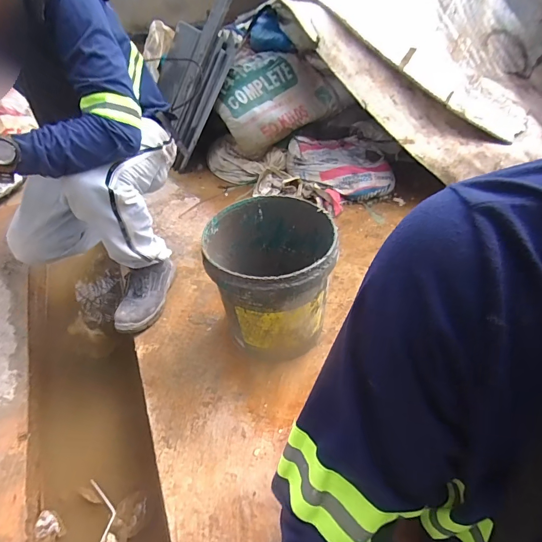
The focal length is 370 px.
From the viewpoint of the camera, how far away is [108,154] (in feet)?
2.31

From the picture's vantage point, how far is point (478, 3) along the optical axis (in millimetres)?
1777

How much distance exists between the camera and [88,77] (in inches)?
26.39

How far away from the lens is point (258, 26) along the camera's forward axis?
165.7 cm

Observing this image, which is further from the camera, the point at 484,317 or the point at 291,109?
the point at 291,109

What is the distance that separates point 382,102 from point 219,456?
1291 mm

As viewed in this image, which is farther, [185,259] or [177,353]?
[185,259]

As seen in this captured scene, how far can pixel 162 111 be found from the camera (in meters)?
0.98

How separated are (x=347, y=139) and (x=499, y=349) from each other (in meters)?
1.52

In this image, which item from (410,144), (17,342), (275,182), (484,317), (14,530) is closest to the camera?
(484,317)

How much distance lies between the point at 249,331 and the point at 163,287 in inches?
13.94

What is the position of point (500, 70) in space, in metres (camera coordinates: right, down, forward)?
(1.089, -0.951, 1.740)

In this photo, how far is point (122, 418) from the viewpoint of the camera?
106.0 cm

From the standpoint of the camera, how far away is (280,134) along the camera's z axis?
1.50 m

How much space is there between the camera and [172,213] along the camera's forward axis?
4.678 ft

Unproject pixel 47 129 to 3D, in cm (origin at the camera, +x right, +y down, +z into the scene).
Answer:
(-40.4, -25.5, 66.5)

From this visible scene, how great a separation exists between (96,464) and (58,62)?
915 mm

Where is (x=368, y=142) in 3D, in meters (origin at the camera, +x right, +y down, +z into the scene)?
(0.417, -0.549, 1.565)

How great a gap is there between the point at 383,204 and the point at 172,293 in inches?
34.09

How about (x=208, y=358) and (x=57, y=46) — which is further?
(x=208, y=358)

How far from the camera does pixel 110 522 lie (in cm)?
81.0

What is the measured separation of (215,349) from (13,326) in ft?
1.72

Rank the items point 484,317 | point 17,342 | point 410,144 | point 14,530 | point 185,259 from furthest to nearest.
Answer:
1. point 410,144
2. point 185,259
3. point 17,342
4. point 14,530
5. point 484,317
